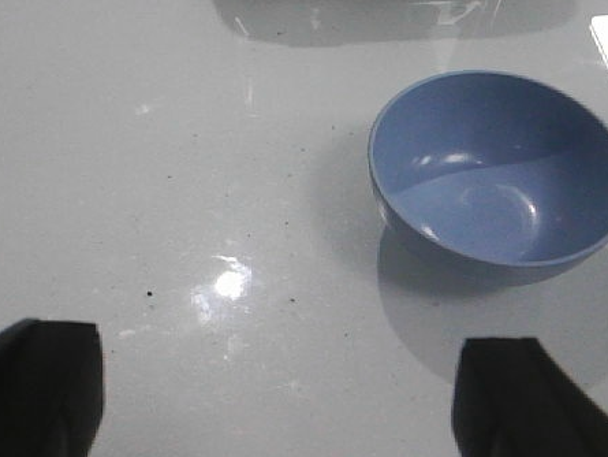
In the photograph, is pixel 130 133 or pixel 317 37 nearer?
pixel 130 133

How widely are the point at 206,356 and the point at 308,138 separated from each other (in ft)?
0.53

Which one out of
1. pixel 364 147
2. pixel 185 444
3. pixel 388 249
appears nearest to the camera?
pixel 185 444

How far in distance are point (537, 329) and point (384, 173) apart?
0.382 feet

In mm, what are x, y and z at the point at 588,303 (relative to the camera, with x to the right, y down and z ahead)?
(152, 40, 364)

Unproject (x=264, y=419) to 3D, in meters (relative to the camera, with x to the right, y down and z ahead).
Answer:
(-0.019, 0.091, 0.322)

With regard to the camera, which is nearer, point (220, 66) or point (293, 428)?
point (293, 428)

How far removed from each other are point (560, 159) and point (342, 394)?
18.6 centimetres

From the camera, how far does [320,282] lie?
36.7 cm

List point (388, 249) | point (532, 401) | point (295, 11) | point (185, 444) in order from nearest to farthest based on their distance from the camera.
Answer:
point (532, 401), point (185, 444), point (388, 249), point (295, 11)

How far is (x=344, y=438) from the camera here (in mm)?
318

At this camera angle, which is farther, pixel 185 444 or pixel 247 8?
pixel 247 8

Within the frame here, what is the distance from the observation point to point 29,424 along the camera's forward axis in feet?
0.27

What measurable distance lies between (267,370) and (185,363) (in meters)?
0.04

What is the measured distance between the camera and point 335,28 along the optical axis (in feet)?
1.63

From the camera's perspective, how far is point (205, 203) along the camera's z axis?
39.8 cm

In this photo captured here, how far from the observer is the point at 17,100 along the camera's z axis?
0.45 m

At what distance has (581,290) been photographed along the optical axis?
0.37 m

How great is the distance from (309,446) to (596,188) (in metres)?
0.20

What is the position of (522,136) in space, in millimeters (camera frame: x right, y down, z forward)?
(130, -55, 402)

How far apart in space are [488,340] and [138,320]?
27.2 centimetres

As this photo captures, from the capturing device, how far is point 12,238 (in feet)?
1.25

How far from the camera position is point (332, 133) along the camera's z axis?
434 millimetres
